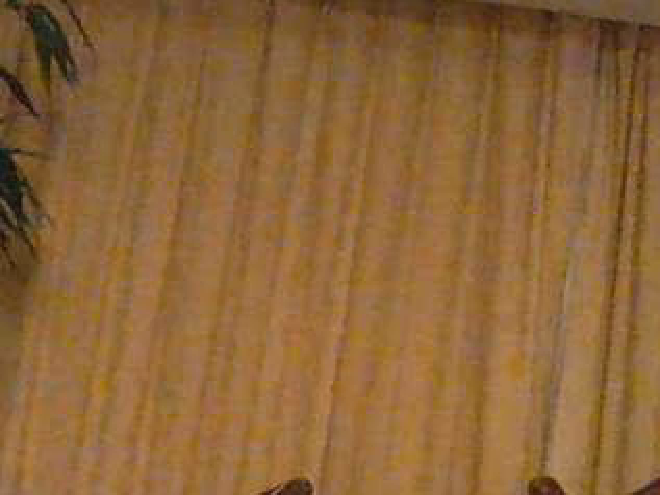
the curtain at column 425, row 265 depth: 2.43 m
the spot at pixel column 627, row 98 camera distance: 2.58 m
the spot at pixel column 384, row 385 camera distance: 2.36 m
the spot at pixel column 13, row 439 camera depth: 2.27 m
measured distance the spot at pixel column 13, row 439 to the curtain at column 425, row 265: 1.30 m
